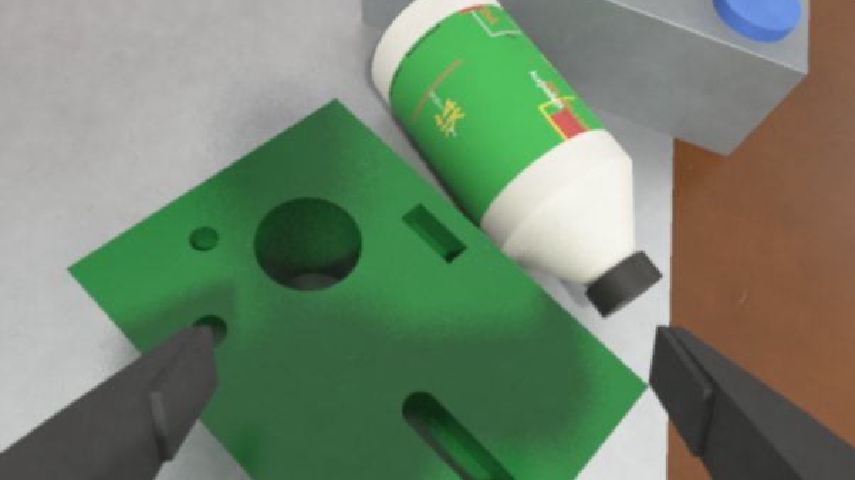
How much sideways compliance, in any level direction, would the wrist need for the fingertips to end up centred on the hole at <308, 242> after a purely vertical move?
approx. 0.065 m
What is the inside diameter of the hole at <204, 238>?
approx. 0.009 m
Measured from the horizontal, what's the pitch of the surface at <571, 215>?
approx. 47 degrees
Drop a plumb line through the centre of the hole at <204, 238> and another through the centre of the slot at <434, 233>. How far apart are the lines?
approx. 0.076 m
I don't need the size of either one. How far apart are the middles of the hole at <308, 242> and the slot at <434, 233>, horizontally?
approx. 0.043 m
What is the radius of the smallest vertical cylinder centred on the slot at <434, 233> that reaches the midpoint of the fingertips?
approx. 0.063 m
